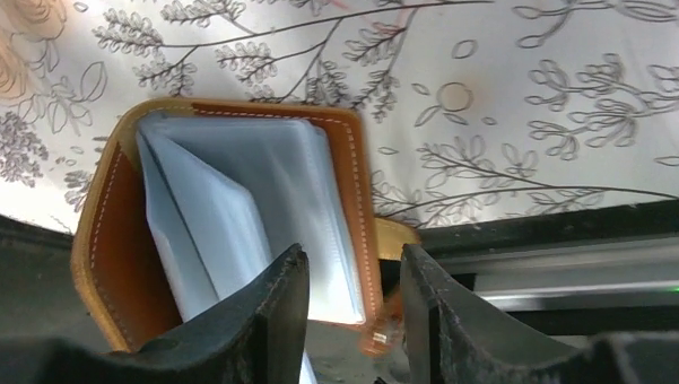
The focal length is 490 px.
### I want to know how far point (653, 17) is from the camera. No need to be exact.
4 inches

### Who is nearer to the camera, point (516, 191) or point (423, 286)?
Point (423, 286)

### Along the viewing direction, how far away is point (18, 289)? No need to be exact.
6 inches

